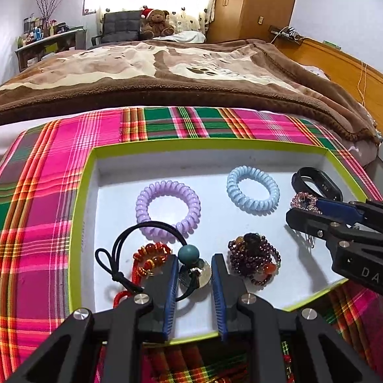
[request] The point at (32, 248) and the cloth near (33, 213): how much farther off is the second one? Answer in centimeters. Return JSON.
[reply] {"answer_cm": 2}
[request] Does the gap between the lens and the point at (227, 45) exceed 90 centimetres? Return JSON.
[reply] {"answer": true}
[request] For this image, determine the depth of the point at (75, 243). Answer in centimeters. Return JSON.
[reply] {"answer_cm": 10}
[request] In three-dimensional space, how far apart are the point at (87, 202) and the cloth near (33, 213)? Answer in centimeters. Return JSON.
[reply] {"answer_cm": 7}
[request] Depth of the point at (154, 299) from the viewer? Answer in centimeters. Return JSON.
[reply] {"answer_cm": 7}
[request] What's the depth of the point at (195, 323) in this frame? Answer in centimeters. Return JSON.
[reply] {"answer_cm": 10}
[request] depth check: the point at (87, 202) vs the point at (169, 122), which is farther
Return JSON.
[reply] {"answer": "point at (169, 122)"}
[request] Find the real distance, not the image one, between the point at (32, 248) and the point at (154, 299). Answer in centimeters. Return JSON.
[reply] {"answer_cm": 12}
